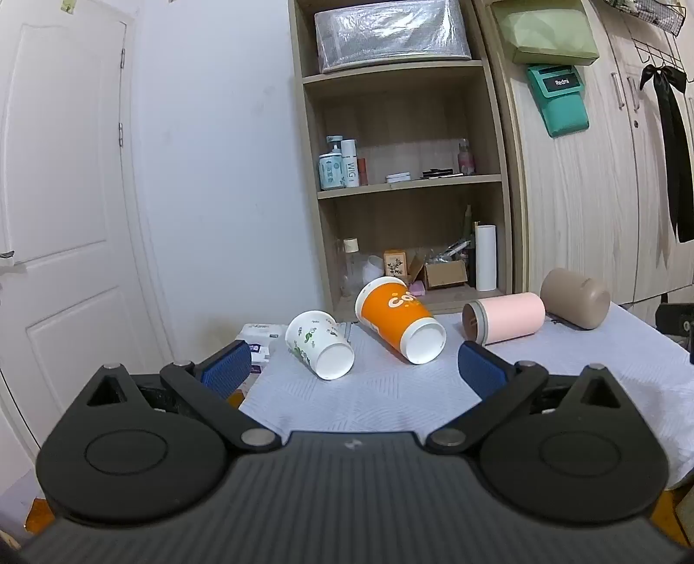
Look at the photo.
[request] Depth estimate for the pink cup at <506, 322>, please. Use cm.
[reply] 39.2 cm
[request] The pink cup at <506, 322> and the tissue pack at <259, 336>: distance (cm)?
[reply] 82.8 cm
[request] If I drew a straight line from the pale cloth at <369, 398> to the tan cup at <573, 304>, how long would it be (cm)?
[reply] 32.4 cm
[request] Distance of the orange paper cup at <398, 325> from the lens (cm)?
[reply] 40.1 cm
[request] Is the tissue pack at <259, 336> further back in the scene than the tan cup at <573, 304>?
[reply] yes
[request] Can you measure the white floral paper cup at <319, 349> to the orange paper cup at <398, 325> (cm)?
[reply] 10.4 cm
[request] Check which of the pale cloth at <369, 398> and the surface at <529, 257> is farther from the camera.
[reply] the surface at <529, 257>
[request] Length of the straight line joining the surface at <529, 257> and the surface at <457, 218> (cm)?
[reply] 36.5 cm
